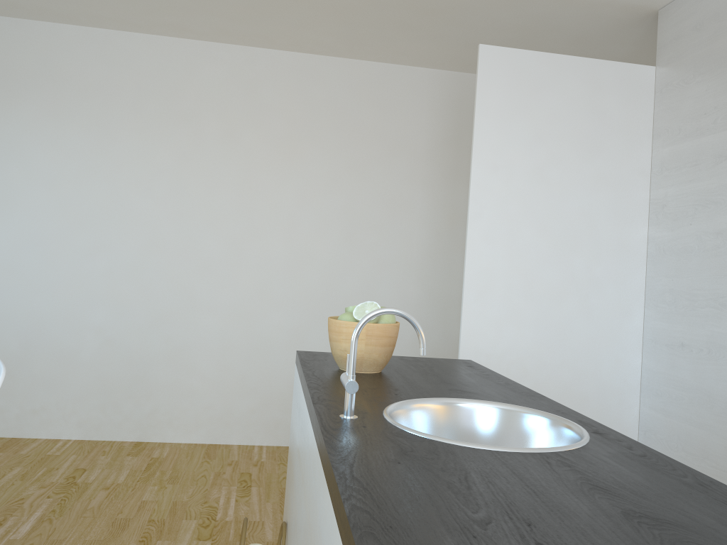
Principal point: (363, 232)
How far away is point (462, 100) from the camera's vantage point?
14.9ft

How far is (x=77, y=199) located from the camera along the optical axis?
13.5 ft

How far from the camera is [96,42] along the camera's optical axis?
4.18 m

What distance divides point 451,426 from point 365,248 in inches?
118

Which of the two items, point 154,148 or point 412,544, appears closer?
point 412,544

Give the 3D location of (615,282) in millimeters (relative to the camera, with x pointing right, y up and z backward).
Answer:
(1284, -254, -3197)

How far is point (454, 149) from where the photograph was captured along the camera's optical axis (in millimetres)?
4516

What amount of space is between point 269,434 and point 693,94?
10.6 feet

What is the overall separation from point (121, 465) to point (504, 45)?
3423mm

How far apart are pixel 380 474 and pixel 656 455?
0.53 metres

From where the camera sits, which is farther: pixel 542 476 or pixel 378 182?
pixel 378 182

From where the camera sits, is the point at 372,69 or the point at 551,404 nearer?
the point at 551,404

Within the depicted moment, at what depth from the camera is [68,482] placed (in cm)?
330

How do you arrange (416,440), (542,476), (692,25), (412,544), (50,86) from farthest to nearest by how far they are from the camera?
(50,86) → (692,25) → (416,440) → (542,476) → (412,544)

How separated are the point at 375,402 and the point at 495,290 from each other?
1855mm

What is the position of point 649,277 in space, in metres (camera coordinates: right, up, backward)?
(1.45, -0.22, -3.19)

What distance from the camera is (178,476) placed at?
3519mm

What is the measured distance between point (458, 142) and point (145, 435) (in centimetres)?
292

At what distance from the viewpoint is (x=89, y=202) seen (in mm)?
4129

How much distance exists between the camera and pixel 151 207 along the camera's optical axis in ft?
13.7

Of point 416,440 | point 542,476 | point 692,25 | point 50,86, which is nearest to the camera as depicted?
point 542,476

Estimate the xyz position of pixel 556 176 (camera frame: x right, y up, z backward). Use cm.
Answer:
(98, 29, -318)

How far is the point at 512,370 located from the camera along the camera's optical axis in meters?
3.10
